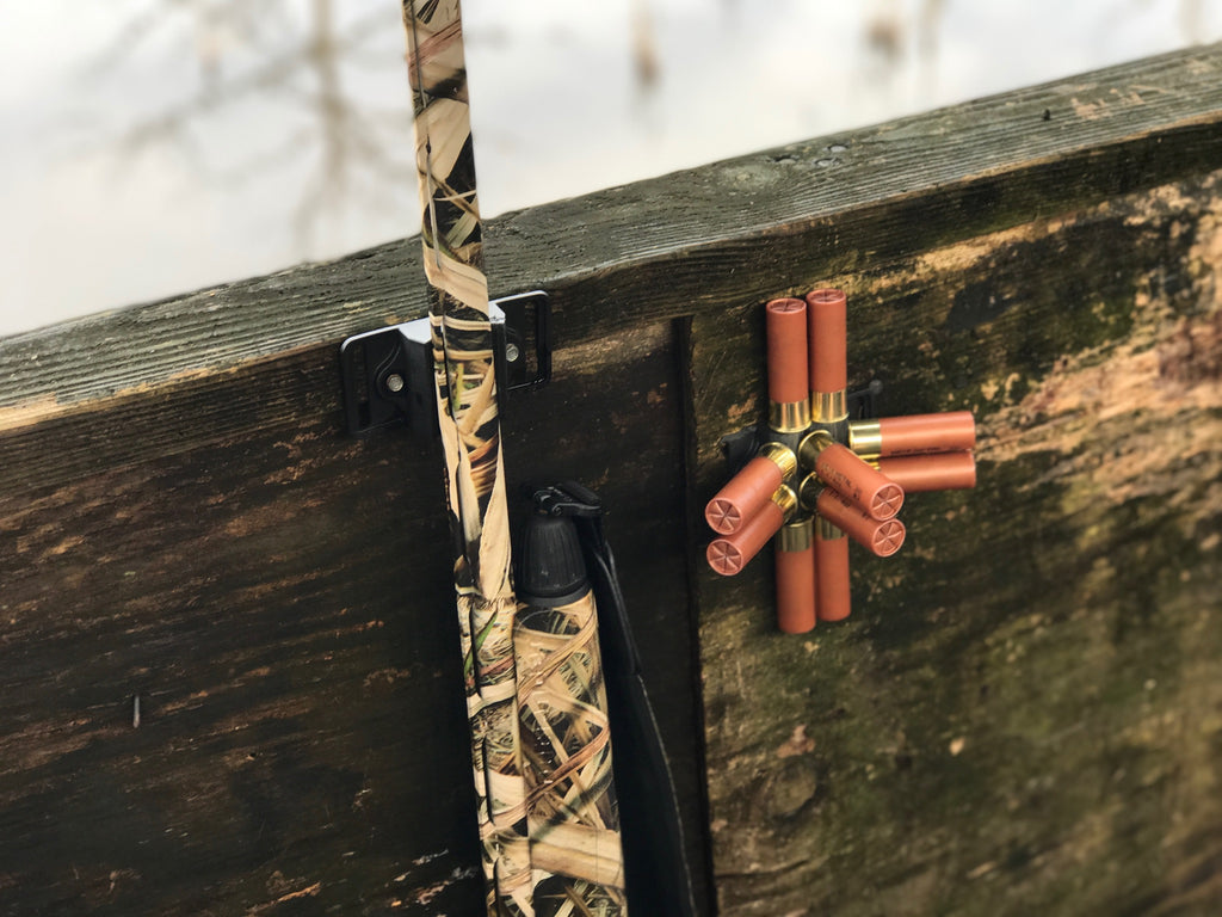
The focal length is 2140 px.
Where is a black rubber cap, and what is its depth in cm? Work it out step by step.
Location: (550, 561)
Opposite edges: (549, 516), (551, 604)
Size in pixels = √((551 - 549)² + (604 - 516)²) = 88 px
True size ≈ 4.3 cm
Depth = focal length · true size / size in pixels = 2140 · 4.3 / 88 = 104.6 cm
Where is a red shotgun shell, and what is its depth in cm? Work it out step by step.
Location: (914, 435)
Opposite edges: (850, 439), (975, 430)
Size in pixels = √((975 - 850)² + (439 - 430)²) = 125 px
True size ≈ 6.6 cm
Depth = focal length · true size / size in pixels = 2140 · 6.6 / 125 = 113.0 cm
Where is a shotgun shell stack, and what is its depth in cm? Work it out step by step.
Location: (827, 468)
Opposite edges: (798, 632), (843, 293)
Size in pixels = √((843 - 798)² + (632 - 293)²) = 342 px
True size ≈ 17.9 cm
Depth = focal length · true size / size in pixels = 2140 · 17.9 / 342 = 112.0 cm
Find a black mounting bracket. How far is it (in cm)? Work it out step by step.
Location: (408, 365)
Opposite edges: (345, 393), (550, 328)
Size in pixels = √((550 - 345)² + (393 - 328)²) = 215 px
True size ≈ 10.3 cm
Depth = focal length · true size / size in pixels = 2140 · 10.3 / 215 = 102.5 cm
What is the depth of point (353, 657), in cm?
108.0
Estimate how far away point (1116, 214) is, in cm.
120.1
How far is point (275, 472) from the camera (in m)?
1.02
